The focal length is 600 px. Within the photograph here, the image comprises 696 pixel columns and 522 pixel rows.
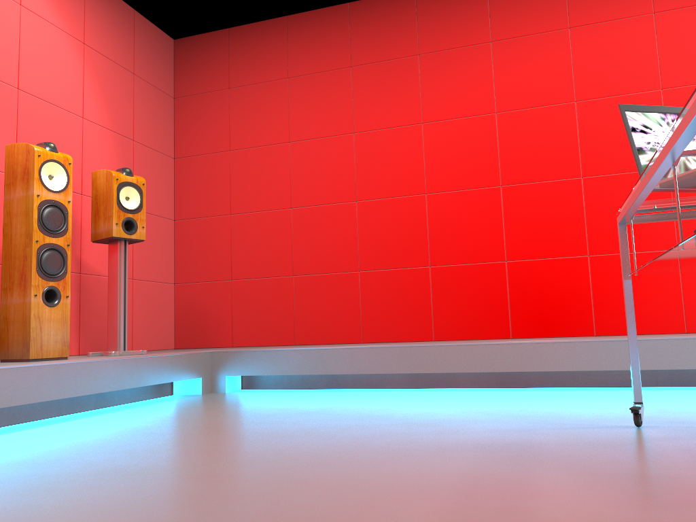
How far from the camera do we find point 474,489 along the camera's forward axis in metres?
1.24

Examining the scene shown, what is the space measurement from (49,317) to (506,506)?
2393mm

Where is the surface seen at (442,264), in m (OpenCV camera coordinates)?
(0.63, 0.02, 4.04)

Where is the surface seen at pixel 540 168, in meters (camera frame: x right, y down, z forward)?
(1.25, -0.60, 3.91)

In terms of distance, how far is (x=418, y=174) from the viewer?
4156 mm

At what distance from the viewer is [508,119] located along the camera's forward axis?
4.00 meters

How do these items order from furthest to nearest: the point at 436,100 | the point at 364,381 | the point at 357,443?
the point at 436,100
the point at 364,381
the point at 357,443

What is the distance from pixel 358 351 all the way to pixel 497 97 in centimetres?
199

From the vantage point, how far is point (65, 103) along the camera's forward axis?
371 cm

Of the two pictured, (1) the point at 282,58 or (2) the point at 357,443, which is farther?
(1) the point at 282,58

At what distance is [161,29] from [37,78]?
150 centimetres

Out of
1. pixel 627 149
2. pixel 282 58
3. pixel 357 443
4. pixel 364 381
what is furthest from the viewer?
pixel 282 58

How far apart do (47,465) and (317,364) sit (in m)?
1.88

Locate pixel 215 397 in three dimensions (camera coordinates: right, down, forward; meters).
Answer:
(-0.73, 0.75, 3.34)

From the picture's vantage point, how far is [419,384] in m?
3.41

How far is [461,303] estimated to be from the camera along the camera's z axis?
398 cm

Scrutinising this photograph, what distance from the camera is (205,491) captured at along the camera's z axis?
1.30m

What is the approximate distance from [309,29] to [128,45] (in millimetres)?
1322

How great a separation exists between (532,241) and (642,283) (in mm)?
691

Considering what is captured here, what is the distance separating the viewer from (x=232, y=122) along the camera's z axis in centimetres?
466

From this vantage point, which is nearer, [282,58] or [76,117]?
[76,117]

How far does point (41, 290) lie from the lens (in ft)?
9.11

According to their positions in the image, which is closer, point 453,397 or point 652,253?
point 453,397
